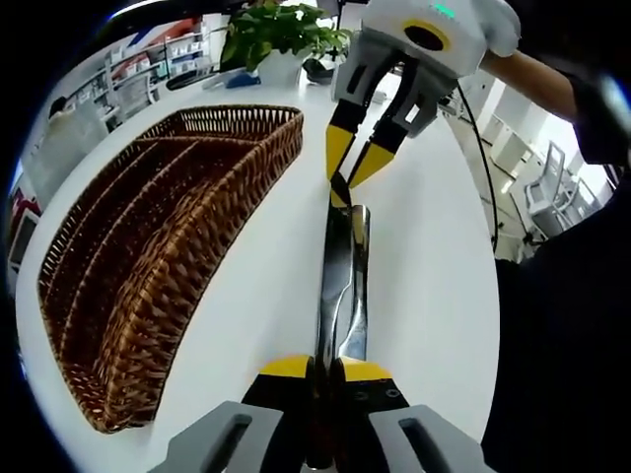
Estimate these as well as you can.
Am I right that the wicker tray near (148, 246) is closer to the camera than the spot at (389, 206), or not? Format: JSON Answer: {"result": true}
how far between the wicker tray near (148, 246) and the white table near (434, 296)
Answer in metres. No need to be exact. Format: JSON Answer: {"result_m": 0.25}
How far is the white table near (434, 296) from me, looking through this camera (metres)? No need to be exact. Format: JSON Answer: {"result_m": 0.15}
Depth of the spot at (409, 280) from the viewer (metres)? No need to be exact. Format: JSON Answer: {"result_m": 0.15}
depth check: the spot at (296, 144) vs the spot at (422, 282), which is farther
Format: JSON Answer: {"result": "spot at (296, 144)"}
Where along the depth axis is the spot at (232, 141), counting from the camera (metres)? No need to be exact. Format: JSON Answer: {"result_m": 0.16}
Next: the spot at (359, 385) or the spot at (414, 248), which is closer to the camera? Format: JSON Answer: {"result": "spot at (359, 385)"}
